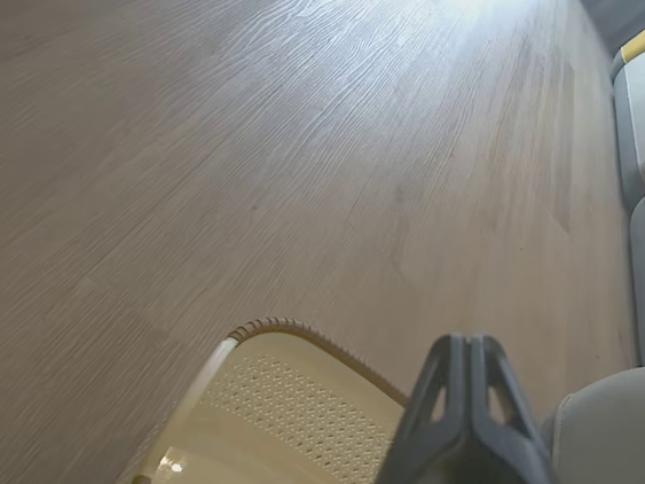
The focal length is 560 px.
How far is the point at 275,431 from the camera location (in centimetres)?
56.1

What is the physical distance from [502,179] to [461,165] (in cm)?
15.0

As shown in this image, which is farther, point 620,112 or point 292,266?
point 620,112

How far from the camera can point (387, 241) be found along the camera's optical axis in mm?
856

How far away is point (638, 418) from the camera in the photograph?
0.598 metres

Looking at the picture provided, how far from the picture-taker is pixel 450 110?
1.205 m

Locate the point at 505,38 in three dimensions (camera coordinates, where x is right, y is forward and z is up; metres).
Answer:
(0.557, 1.704, 0.637)

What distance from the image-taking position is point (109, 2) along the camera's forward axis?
75.5cm

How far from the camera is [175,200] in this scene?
0.667 meters

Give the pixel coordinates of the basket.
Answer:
(152, 461)

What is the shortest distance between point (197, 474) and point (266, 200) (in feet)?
1.131

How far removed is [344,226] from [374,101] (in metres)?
0.314

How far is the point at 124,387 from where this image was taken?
53.3cm

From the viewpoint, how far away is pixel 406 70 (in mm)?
1156

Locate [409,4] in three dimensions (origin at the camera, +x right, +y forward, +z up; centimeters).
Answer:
(20.1, 133.8, 55.4)

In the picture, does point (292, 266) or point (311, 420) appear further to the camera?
point (292, 266)

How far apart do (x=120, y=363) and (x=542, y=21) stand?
2137 mm
